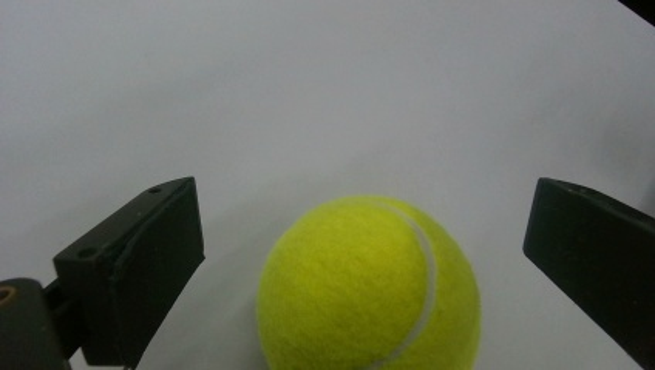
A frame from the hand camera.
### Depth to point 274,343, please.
about 83 mm

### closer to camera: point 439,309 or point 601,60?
point 439,309

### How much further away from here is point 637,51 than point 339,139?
about 114 mm

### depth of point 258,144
about 160 mm

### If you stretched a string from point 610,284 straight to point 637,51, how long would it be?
about 327 mm

